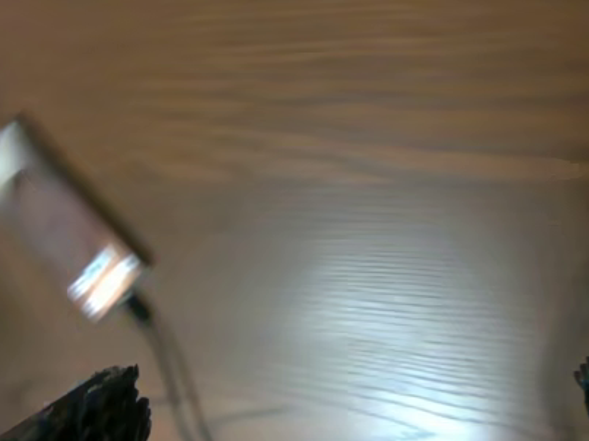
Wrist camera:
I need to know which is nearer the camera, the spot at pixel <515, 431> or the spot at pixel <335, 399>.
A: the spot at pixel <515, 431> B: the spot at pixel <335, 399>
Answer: A
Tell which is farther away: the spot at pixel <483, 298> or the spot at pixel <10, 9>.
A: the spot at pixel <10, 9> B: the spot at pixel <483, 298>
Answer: A
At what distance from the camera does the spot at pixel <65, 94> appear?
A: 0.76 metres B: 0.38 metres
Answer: B
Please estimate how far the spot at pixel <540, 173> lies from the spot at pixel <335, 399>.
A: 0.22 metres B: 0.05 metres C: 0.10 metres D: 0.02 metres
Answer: A
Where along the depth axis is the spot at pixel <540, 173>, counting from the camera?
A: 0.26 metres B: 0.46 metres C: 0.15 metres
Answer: A
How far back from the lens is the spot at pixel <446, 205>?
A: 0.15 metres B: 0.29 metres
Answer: B
